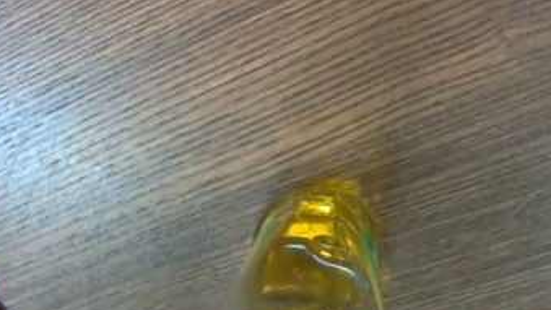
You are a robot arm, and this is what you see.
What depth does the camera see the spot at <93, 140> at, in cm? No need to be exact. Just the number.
20
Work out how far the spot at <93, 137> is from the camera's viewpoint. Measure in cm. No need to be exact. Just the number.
20
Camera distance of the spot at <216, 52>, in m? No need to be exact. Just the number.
0.19
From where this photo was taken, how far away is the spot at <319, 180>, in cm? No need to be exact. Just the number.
19
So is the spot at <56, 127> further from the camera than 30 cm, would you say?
no
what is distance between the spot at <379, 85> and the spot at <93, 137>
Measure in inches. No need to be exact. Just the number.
4
